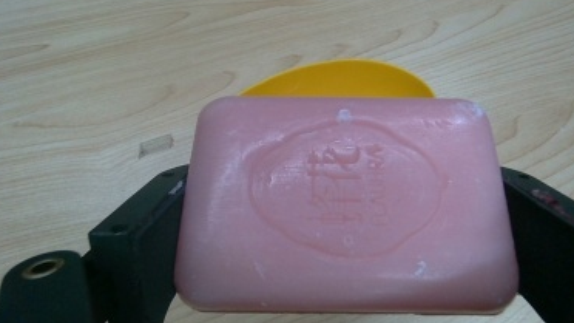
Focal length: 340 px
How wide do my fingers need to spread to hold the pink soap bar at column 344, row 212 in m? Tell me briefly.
Something like 0.049 m.
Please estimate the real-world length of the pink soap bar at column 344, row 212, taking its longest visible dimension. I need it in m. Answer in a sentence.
It's about 0.074 m long.
